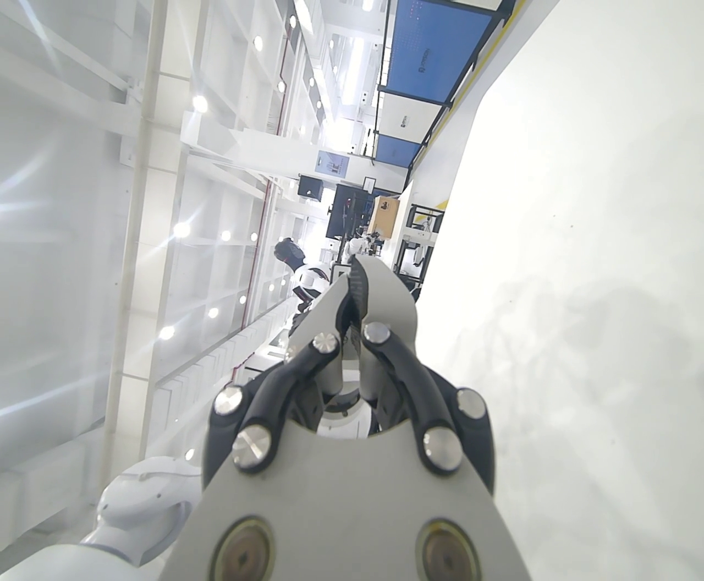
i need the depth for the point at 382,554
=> around 0.04 metres
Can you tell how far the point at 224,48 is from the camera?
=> around 3.24 metres
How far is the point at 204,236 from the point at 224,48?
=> around 2.55 metres
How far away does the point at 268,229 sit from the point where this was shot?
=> around 5.01 metres
